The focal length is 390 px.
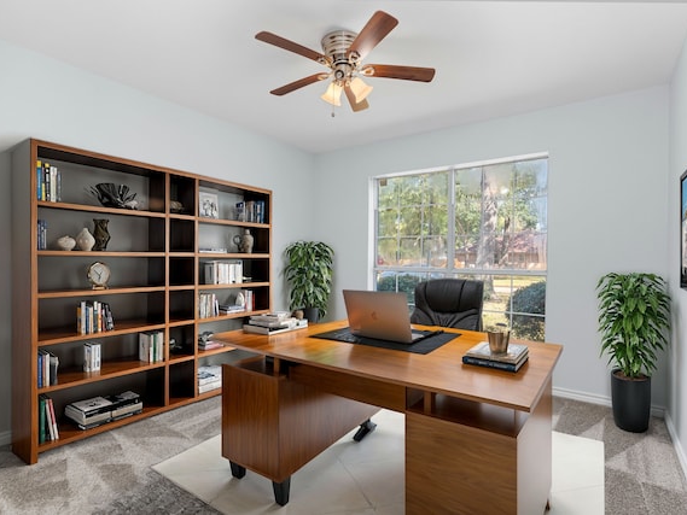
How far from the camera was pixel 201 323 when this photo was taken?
12.0ft

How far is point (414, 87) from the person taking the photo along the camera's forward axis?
309 cm

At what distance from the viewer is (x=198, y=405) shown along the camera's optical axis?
3256mm

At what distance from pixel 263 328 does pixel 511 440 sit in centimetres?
146

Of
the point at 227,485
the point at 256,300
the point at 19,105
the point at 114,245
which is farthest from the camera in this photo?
the point at 256,300

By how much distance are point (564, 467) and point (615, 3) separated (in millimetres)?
2580

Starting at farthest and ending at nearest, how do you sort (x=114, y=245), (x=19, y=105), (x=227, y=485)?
(x=114, y=245)
(x=19, y=105)
(x=227, y=485)

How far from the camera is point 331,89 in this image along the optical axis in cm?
251

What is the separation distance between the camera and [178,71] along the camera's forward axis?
2927 millimetres

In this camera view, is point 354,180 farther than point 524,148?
Yes

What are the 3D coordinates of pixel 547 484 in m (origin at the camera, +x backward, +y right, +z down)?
(-1.82, 0.97, 1.07)

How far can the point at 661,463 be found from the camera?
228cm

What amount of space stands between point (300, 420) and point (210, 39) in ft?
7.72

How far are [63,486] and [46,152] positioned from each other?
204 cm

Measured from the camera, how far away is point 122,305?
322cm

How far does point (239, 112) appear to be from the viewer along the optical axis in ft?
12.3

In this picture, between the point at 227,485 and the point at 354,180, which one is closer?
the point at 227,485

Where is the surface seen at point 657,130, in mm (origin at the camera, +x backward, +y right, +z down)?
(-2982, 2455, -990)

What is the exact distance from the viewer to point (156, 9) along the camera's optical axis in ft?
7.20

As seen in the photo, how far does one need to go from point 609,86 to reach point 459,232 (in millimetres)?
1758

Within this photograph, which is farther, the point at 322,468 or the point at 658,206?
the point at 658,206

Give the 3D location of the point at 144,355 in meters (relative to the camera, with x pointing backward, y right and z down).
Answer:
(-3.09, -1.56, 0.77)

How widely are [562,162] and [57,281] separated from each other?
4.16 metres
